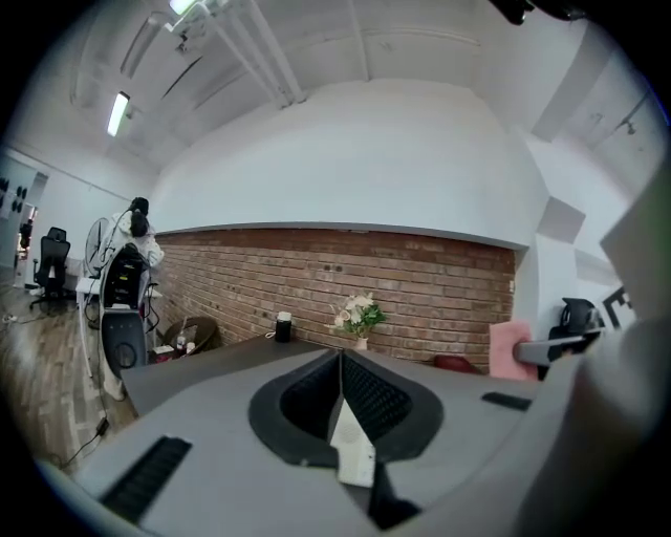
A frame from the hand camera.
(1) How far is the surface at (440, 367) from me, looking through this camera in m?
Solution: 0.581 meters
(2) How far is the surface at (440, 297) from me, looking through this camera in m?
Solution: 0.743 meters
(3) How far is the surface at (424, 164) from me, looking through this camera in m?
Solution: 0.718 meters
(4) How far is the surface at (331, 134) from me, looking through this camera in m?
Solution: 0.903 meters
